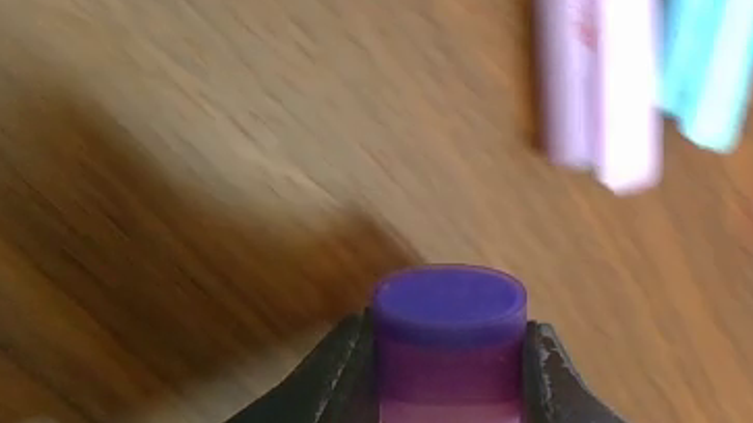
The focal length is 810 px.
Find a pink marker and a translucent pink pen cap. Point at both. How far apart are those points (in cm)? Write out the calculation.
Pink marker: pixel (598, 7), depth ~ 15.4 cm
Translucent pink pen cap: pixel (451, 322), depth ~ 12.9 cm
Difference across the image ~ 6.2 cm
Depth difference = 15.4 - 12.9 = 2.5 cm
Straight-line distance = sqrt(difference across the image**2 + depth difference**2) = sqrt(6.2**2 + 2.5**2) = 6.7 cm
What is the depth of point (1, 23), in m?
0.117
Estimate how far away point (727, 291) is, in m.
0.217
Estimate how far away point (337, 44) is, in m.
0.145
